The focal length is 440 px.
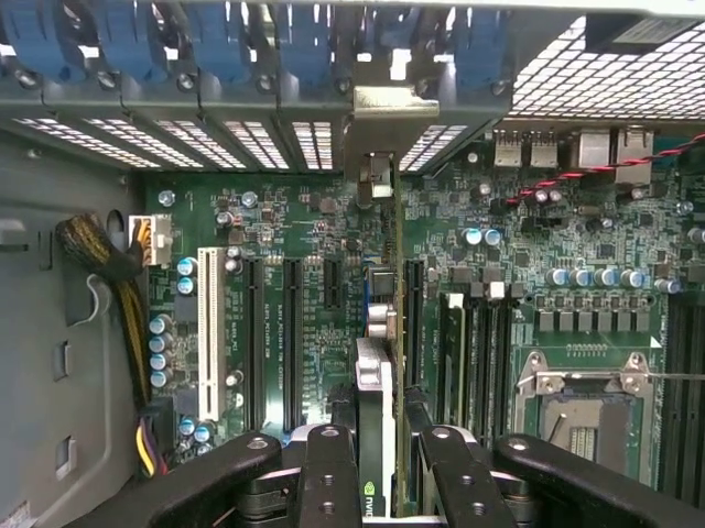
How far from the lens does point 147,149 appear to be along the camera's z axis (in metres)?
0.17

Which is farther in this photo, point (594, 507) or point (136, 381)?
point (136, 381)

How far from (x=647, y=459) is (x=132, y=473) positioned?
10.75 inches

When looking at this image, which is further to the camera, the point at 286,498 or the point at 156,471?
the point at 156,471

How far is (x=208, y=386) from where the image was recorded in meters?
0.21

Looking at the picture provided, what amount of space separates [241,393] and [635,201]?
0.754ft

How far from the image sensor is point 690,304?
220mm

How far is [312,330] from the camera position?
22.5 cm

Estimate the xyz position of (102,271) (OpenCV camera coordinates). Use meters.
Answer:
(-0.091, 0.001, 0.158)

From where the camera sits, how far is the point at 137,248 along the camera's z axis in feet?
0.59

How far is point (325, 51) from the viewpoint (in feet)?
0.34

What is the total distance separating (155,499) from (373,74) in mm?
108

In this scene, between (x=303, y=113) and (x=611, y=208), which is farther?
(x=611, y=208)

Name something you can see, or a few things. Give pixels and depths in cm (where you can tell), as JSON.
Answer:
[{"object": "gpu", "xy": [377, 380]}, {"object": "green motherboard", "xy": [308, 232], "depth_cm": 22.2}]

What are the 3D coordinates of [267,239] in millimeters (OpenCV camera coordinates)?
(-43, -15, 221)

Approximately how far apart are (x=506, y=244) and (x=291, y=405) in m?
0.14

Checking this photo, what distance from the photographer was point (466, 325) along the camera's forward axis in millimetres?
223

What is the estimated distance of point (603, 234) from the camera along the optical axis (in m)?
0.23
